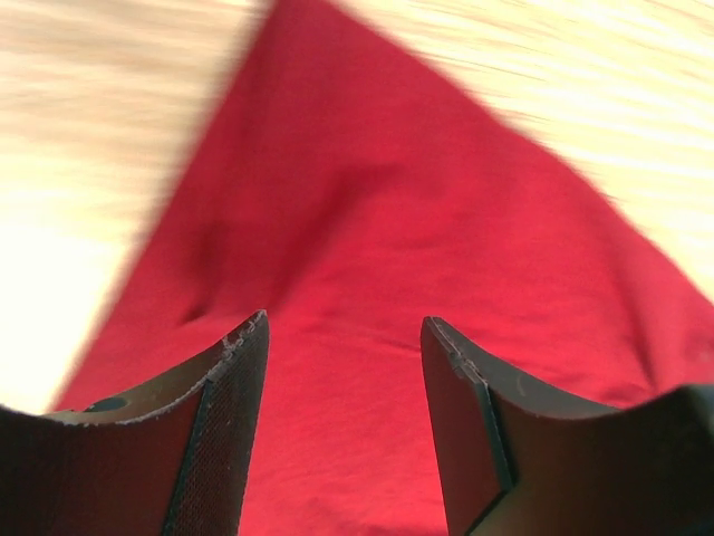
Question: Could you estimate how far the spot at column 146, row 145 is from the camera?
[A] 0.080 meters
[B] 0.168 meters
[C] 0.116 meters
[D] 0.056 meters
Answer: [B] 0.168 meters

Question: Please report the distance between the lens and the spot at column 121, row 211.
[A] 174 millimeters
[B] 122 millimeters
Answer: [A] 174 millimeters

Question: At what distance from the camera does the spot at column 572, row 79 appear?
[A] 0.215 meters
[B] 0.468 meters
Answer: [A] 0.215 meters

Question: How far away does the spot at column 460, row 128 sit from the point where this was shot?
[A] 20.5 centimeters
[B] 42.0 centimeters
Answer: [A] 20.5 centimeters

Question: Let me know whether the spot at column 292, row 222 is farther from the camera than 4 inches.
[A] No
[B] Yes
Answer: [B] Yes

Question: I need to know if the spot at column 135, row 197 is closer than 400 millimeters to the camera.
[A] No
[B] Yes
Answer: [B] Yes

